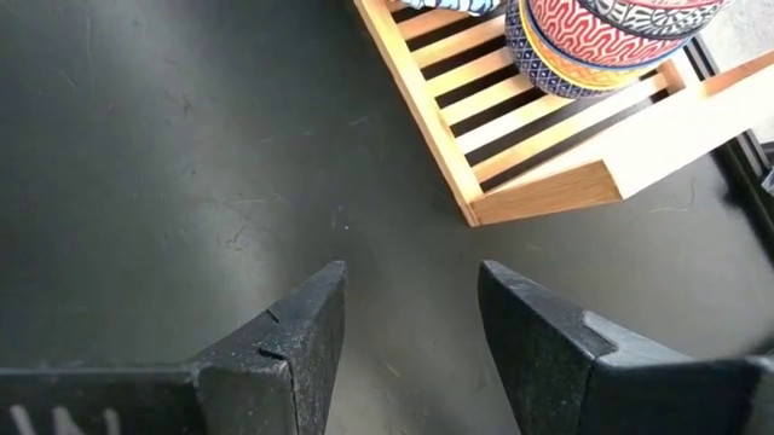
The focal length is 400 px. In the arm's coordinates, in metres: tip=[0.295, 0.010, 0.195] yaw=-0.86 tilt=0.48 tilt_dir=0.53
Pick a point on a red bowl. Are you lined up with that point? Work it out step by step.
Red bowl: pixel (593, 41)
Going straight down, the gripper lands at: (375, 270)
Offset right in the picture ≈ 0.121 m
Offset up in the picture ≈ 0.135 m
Picture right, in the arm's axes = (cos(yaw), sin(yaw)) = (cos(-0.86), sin(-0.86)) = (0.652, -0.758)
Picture up, in the arm's axes = (-sin(yaw), cos(yaw)) = (0.758, 0.652)
Move = offset right × picture right + offset up × picture up = 0.121 × (0.652, -0.758) + 0.135 × (0.758, 0.652) = (0.181, -0.004) m
New position = tip + move = (0.295, 0.010) + (0.181, -0.004) = (0.476, 0.006) m
Length of the move = √(0.181² + (-0.004)²) = 0.181 m
Lined up (within 0.02 m)? 0.181 ≥ 0.02, so no
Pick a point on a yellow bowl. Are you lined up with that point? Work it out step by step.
Yellow bowl: pixel (595, 79)
Going straight down, the gripper lands at: (375, 270)
Offset right in the picture ≈ 0.137 m
Offset up in the picture ≈ 0.124 m
Picture right, in the arm's axes = (cos(yaw), sin(yaw)) = (cos(-0.86), sin(-0.86)) = (0.652, -0.758)
Picture up, in the arm's axes = (-sin(yaw), cos(yaw)) = (0.758, 0.652)
Move = offset right × picture right + offset up × picture up = 0.137 × (0.652, -0.758) + 0.124 × (0.758, 0.652) = (0.183, -0.023) m
New position = tip + move = (0.295, 0.010) + (0.183, -0.023) = (0.478, -0.013) m
Length of the move = √(0.183² + (-0.023)²) = 0.184 m
Lined up (within 0.02 m)? 0.184 ≥ 0.02, so no
